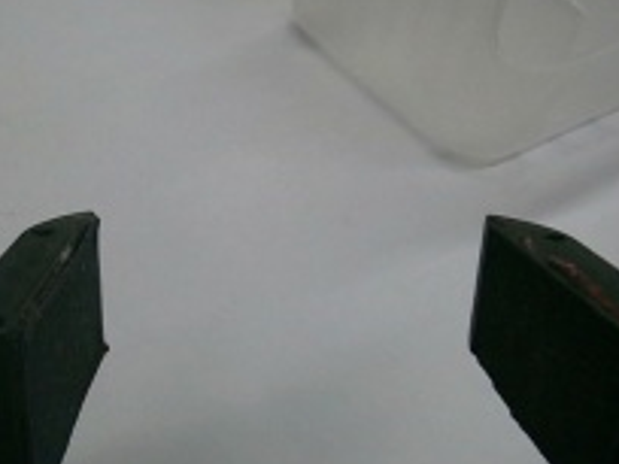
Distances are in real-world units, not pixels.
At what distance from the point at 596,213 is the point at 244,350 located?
0.15m

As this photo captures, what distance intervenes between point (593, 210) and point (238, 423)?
161 millimetres

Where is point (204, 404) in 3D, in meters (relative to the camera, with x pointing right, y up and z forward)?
(-0.029, -0.048, 0.180)

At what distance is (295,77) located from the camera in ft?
0.96

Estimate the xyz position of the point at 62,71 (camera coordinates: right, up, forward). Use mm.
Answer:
(-106, 69, 270)

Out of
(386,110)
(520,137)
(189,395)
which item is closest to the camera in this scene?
(189,395)

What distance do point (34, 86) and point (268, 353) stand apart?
0.15 m

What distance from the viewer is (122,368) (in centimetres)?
18.3

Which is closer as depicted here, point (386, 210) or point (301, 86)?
point (386, 210)

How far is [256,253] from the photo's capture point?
8.66 inches

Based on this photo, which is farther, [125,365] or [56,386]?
[125,365]

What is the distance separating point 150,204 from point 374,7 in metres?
0.12

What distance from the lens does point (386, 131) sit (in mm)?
275

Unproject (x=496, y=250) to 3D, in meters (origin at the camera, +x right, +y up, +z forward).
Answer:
(0.026, -0.003, 0.098)

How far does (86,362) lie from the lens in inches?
3.59

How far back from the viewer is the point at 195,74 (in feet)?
0.93

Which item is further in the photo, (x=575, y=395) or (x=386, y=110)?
(x=386, y=110)

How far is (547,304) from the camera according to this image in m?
0.09

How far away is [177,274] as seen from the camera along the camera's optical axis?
20.8cm

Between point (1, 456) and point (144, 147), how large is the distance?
0.619 feet

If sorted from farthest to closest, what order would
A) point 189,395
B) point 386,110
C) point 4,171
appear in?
point 386,110, point 4,171, point 189,395

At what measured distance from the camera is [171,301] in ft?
0.66

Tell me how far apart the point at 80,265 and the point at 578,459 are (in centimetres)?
6.7
